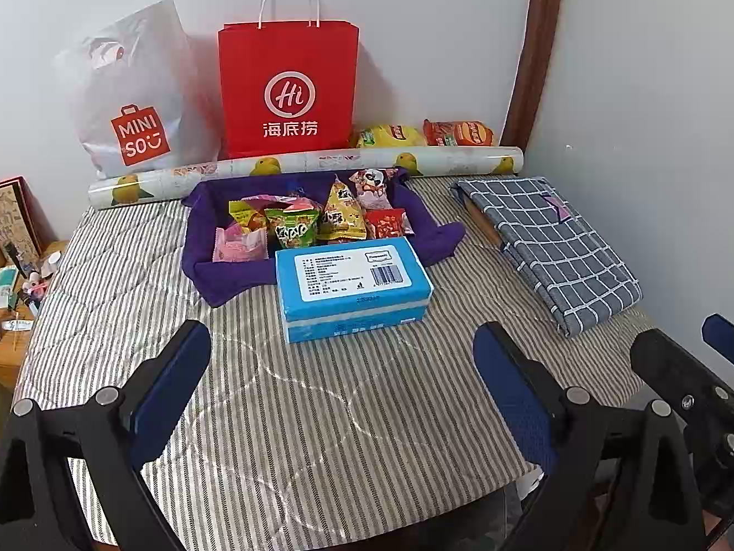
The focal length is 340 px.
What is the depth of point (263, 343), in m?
0.343
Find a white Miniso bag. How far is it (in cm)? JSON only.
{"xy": [140, 109], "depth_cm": 44.7}
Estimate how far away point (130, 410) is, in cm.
6.0
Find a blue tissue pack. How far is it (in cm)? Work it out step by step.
Location: (342, 289)
Opposite edges: (279, 297), (427, 277)
Span in the image = √((427 − 279)² + (297 − 277)²) = 149 px
Actual span ≈ 15.7 cm
Depth = focal length × actual span / span in the image = 340 × 15.7 / 149 = 35.8 cm
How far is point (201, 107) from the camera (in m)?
0.525
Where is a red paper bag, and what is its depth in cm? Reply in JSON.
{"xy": [287, 74], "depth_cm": 50.7}
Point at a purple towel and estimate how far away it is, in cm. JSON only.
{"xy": [220, 281], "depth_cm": 37.9}
